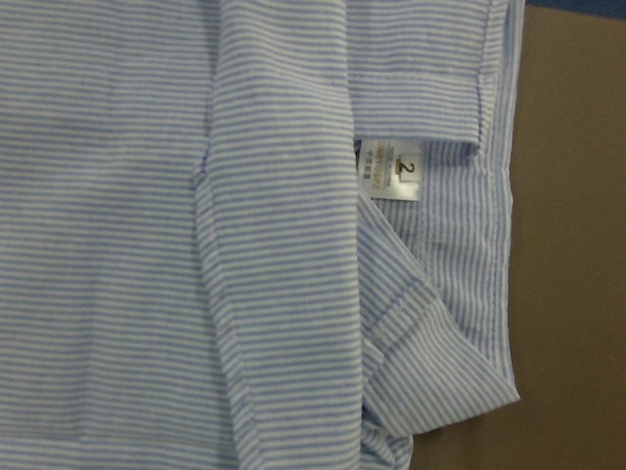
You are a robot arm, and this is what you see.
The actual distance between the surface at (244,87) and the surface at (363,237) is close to 6.2 cm.
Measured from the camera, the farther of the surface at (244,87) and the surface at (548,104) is the surface at (548,104).
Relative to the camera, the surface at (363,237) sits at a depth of 15.3 cm.
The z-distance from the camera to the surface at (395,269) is 15.2 cm.
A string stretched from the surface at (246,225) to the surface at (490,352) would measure 9.6 cm.
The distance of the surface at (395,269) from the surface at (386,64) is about 7.4 cm.
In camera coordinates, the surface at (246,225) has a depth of 14.0 cm.
